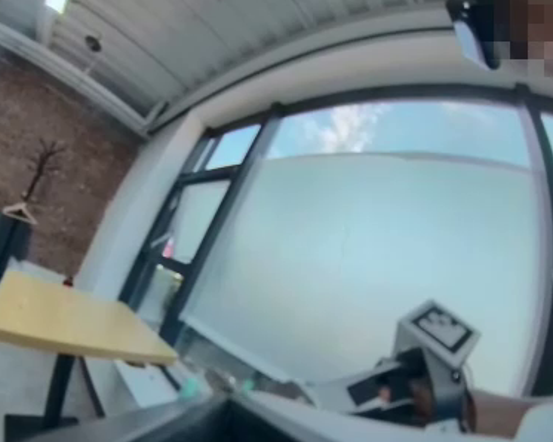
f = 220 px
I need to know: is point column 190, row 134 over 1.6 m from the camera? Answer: yes
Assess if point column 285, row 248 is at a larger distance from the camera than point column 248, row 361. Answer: yes
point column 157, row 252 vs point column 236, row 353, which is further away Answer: Point column 157, row 252 is further away.
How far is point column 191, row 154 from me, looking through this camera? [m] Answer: I'd say 2.31 m.
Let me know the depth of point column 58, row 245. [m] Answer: It's 1.98 m away.
